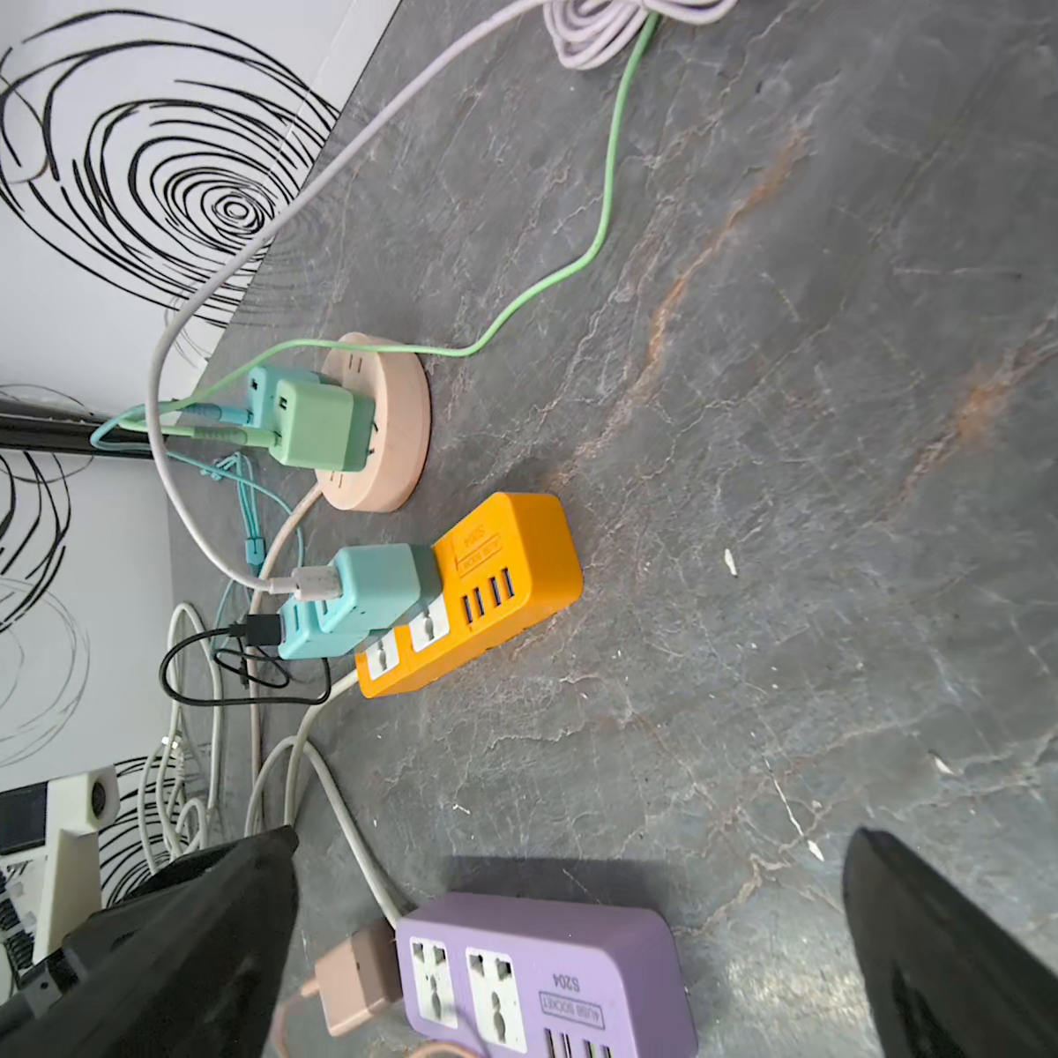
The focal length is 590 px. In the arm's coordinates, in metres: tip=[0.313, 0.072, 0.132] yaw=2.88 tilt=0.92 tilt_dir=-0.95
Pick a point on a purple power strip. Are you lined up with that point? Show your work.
Purple power strip: at (541, 979)
Where the gripper would land if it went straight down: (844, 720)
Gap right in the image ≈ -0.106 m
Gap up in the image ≈ -0.105 m
Image right, in the arm's axes = (cos(yaw), sin(yaw)) = (cos(2.88), sin(2.88)) = (-0.966, 0.259)
Image up, in the arm's axes = (-sin(yaw), cos(yaw)) = (-0.259, -0.966)
Move = gap right × image right + gap up × image up = -0.106 × (-0.966, 0.259) + (-0.105) × (-0.259, -0.966) = (0.130, 0.074) m
New position = tip + move = (0.313, 0.072) + (0.130, 0.074) = (0.443, 0.146) m
Length of the move = √(0.130² + 0.074²) = 0.150 m
Lined up (within 0.02 m)? 0.150 ≥ 0.02, so no
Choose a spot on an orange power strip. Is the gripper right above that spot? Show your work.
Orange power strip: at (506, 556)
Where the gripper would land if it went straight down: (844, 720)
Gap right in the image ≈ -0.125 m
Gap up in the image ≈ 0.048 m
Image right, in the arm's axes = (cos(yaw), sin(yaw)) = (cos(2.88), sin(2.88)) = (-0.966, 0.259)
Image up, in the arm's axes = (-sin(yaw), cos(yaw)) = (-0.259, -0.966)
Move = gap right × image right + gap up × image up = -0.125 × (-0.966, 0.259) + 0.048 × (-0.259, -0.966) = (0.108, -0.079) m
New position = tip + move = (0.313, 0.072) + (0.108, -0.079) = (0.421, -0.007) m
Length of the move = √(0.108² + (-0.079)²) = 0.134 m
Lined up (within 0.02 m)? 0.134 ≥ 0.02, so no
